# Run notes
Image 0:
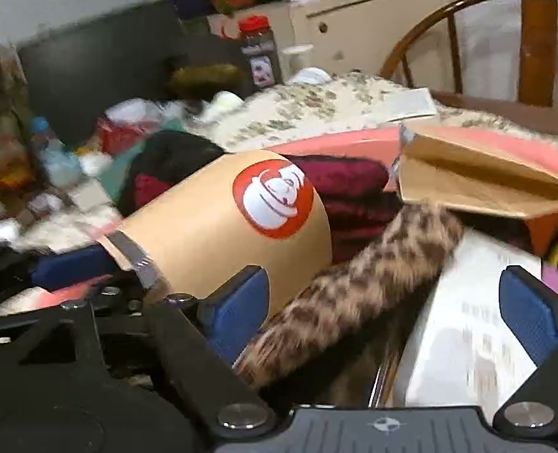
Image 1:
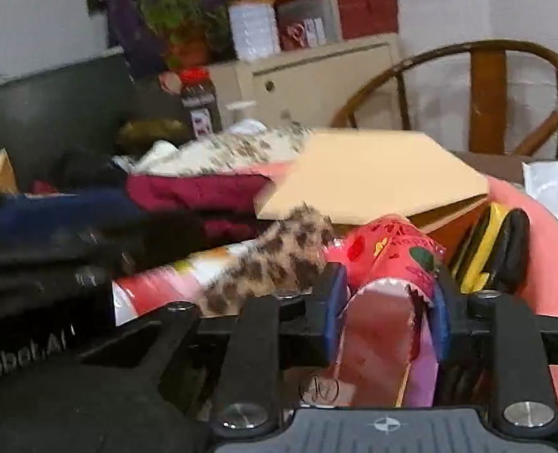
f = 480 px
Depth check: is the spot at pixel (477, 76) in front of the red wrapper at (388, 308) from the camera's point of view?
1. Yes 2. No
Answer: 2
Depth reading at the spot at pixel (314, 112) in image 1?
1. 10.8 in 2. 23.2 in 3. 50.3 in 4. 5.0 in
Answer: 3
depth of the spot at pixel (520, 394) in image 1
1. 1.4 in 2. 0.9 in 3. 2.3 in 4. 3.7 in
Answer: 3
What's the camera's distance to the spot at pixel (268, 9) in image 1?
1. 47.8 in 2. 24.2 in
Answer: 1
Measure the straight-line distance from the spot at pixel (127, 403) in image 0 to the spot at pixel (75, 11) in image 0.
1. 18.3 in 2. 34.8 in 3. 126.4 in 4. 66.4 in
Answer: 4
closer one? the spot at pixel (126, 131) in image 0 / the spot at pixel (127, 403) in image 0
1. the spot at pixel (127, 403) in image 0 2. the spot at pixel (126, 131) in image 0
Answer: 1
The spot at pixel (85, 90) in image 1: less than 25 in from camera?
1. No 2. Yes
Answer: 1
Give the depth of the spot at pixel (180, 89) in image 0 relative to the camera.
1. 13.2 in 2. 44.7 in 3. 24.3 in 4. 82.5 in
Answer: 2
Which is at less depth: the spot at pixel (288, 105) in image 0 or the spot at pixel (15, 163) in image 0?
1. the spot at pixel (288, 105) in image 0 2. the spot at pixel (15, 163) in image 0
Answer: 1
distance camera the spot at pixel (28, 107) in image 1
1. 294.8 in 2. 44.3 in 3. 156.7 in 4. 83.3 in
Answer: 2
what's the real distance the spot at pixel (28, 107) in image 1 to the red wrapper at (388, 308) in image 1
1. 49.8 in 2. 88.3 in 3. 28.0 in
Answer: 1
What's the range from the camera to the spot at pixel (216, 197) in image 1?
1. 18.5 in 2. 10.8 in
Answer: 2
